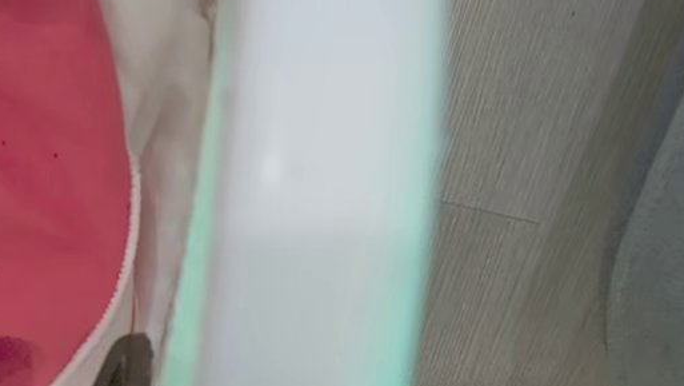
- Estimate how far from the lens the spot at pixel (x=543, y=116) is. Measure in cm.
= 43.8
- I want to know how far the spot at pixel (x=500, y=124) is from the camera. Measure in cm.
= 43.6
- What distance separates the spot at pixel (x=532, y=79) from the camera, in cm?
= 43.4
- Estimate how far from the lens the spot at pixel (x=531, y=159) is. Measure in cm.
= 44.1
